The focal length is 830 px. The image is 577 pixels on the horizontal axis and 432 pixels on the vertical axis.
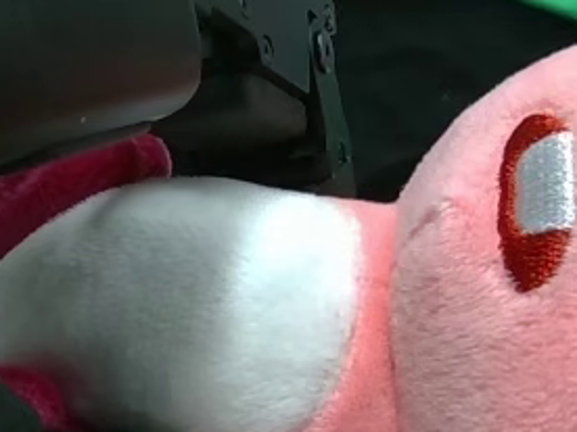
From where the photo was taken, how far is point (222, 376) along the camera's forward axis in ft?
0.320

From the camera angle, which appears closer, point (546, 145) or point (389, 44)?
point (546, 145)

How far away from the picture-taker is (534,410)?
0.083 meters

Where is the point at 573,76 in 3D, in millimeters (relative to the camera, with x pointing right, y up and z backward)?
(32, 16, -101)

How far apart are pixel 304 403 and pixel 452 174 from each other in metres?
0.032

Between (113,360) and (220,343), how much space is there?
0.049 ft

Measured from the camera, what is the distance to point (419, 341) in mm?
94

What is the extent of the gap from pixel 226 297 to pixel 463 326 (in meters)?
0.028

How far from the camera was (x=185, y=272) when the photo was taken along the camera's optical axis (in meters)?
0.101

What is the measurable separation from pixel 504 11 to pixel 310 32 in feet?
2.200

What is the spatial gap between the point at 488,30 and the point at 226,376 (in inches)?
28.70

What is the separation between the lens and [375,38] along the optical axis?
792 millimetres

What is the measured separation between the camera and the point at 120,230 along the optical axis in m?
0.106

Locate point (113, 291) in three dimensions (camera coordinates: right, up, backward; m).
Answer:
(-0.022, -0.010, -0.104)

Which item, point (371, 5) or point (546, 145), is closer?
point (546, 145)

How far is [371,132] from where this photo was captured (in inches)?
32.55

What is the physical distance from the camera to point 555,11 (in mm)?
771

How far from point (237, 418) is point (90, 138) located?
3.8 cm

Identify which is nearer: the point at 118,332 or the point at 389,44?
the point at 118,332

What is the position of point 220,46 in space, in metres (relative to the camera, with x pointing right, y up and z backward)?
(-0.010, 0.025, -0.125)

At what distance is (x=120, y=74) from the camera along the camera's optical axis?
80 mm
